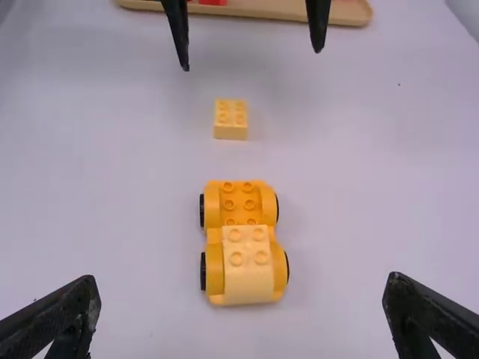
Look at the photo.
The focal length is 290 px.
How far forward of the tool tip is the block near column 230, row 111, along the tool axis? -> 21.5 centimeters
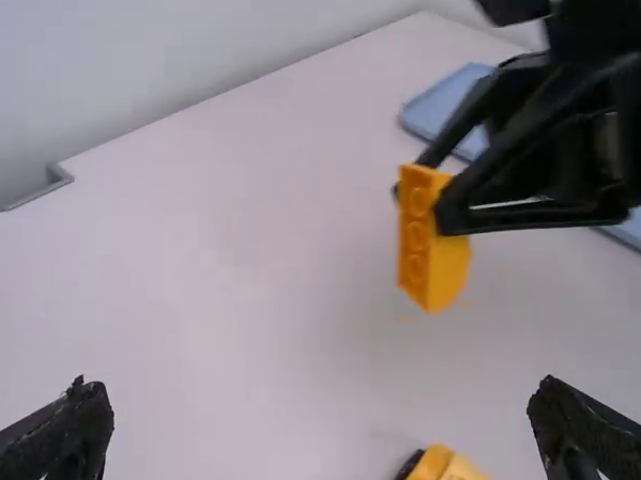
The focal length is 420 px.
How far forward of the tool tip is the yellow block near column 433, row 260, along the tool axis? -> 9.0 centimeters
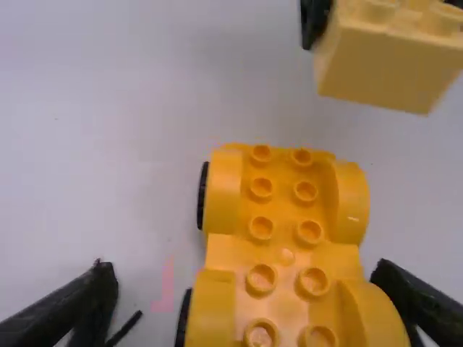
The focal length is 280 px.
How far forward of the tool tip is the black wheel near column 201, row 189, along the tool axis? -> 2.0 centimeters
